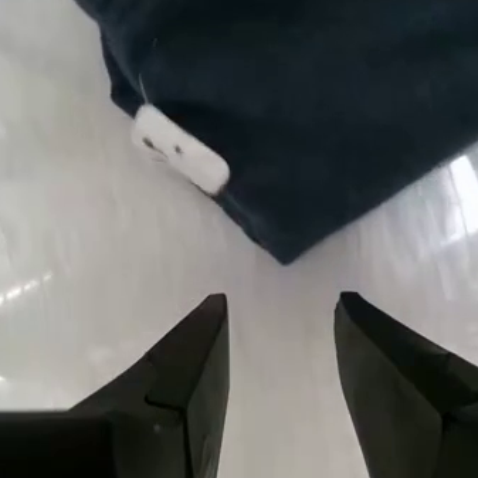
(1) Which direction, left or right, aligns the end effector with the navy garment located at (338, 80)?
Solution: Right
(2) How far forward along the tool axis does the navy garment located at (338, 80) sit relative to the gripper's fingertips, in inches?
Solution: 2.4 in
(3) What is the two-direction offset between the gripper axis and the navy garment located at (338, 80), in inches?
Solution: 0.9 in to the right, then 2.0 in up
